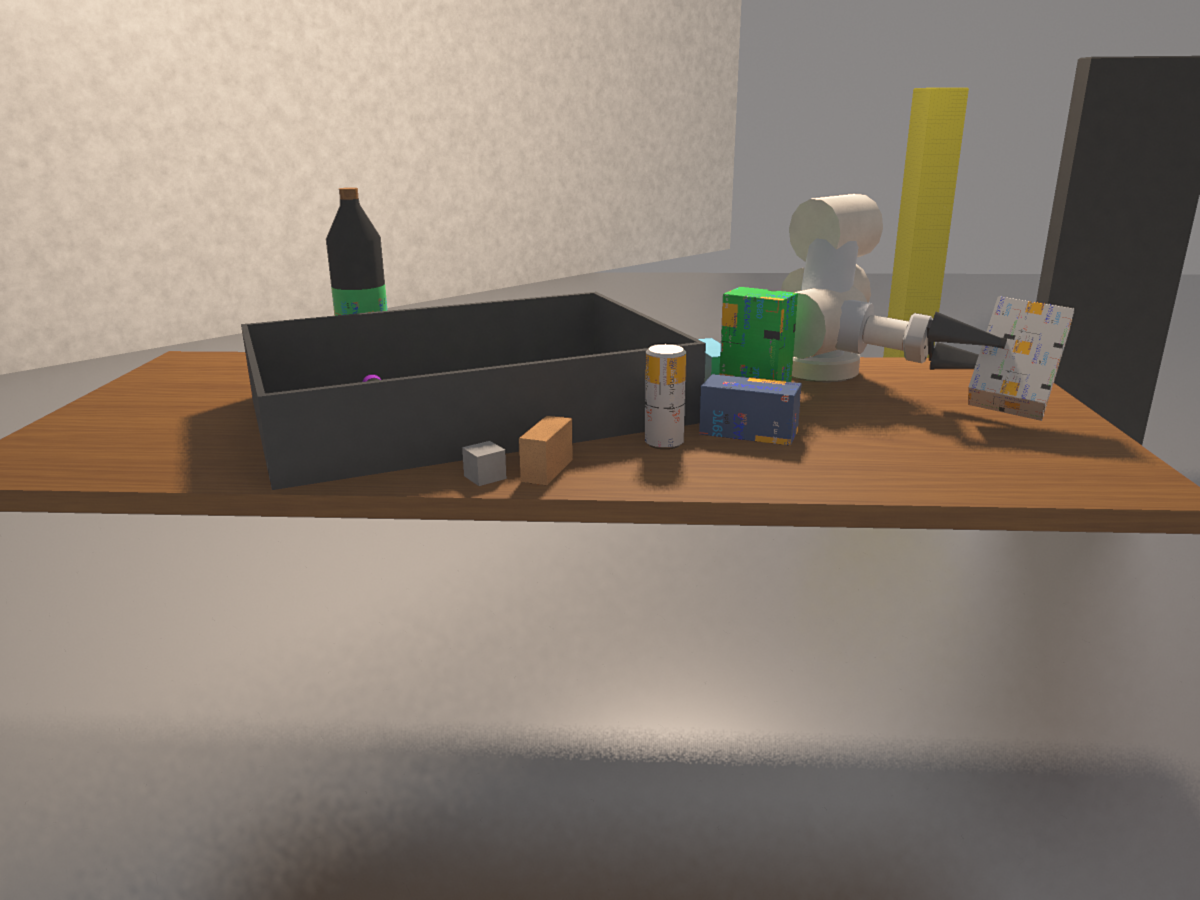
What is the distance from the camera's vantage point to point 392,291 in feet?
16.071

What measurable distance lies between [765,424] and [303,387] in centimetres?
74.7

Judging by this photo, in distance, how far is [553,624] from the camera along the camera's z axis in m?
1.943

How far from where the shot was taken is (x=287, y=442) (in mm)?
1086

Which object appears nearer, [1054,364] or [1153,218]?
[1054,364]

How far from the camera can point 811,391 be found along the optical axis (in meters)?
1.454

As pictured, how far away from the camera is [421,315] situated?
149.6cm

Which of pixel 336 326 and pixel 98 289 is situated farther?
pixel 98 289

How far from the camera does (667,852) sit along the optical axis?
53.32 inches

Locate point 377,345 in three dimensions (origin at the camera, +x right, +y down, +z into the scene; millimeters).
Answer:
(-367, -173, 1484)

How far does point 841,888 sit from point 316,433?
0.970 m

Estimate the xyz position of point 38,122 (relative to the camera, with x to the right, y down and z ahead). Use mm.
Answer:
(-2254, -1315, 3608)

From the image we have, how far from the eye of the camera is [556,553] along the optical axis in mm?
2246

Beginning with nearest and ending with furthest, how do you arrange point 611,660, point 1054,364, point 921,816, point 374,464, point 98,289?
point 374,464
point 1054,364
point 921,816
point 611,660
point 98,289

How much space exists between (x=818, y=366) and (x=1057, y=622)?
0.924 metres

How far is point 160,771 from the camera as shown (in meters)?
1.525

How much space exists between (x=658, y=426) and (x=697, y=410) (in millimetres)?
123

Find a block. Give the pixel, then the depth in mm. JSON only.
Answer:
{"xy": [484, 463], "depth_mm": 1101}
